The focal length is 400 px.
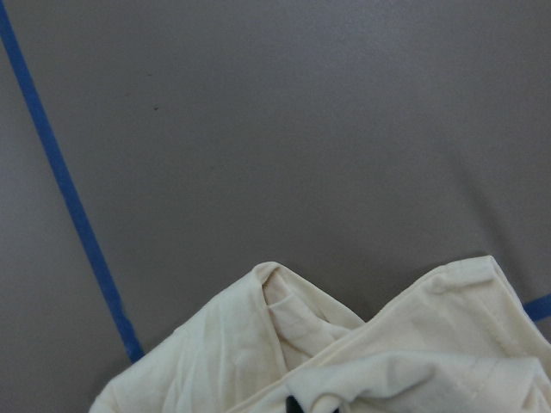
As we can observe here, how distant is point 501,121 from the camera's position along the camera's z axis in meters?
0.206

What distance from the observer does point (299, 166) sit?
224 mm

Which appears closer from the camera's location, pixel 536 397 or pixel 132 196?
pixel 536 397

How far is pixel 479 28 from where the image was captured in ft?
0.688

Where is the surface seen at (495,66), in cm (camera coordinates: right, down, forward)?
(11.4, -7.3, 20.8)

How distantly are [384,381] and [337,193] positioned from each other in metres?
0.098

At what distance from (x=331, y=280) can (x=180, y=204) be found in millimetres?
98

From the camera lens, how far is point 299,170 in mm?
224

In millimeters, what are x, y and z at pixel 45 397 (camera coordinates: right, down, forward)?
(-145, 121, 248)

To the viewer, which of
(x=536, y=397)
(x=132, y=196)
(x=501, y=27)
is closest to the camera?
(x=536, y=397)

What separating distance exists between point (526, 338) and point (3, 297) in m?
0.305

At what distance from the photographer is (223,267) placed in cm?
23.1

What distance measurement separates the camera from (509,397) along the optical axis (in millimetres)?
164

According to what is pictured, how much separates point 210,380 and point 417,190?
15.2cm

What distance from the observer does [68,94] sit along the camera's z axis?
0.830 ft

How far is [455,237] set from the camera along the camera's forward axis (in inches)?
8.16

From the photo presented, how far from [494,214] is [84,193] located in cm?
23.7

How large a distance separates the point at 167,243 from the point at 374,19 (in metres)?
0.174

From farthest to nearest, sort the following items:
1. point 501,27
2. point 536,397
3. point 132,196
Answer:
point 132,196
point 501,27
point 536,397

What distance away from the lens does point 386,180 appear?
21.5 cm

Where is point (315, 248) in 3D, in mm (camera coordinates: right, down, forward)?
(22, 24, 221)

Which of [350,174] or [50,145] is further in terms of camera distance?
[50,145]

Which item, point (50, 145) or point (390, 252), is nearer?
point (390, 252)
